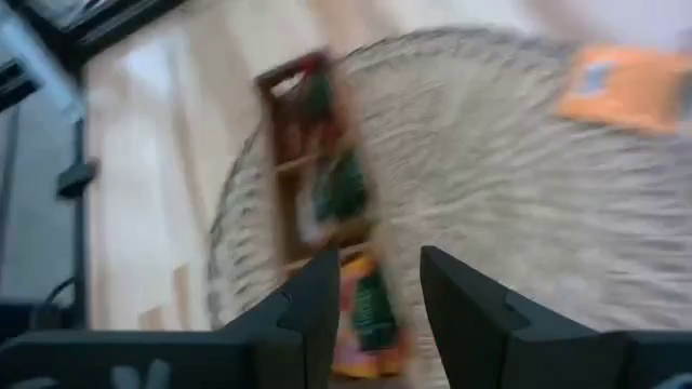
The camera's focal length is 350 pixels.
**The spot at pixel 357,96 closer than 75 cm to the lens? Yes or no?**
yes

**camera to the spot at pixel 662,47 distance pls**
Its depth is about 26.7 cm.

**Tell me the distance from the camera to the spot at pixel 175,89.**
42.1 cm, roughly.

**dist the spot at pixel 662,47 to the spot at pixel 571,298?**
They're about 21.1 cm apart.

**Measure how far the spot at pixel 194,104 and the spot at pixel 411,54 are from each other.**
24.9 cm or so.

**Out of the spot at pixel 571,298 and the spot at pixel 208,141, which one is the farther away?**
The spot at pixel 208,141 is further.

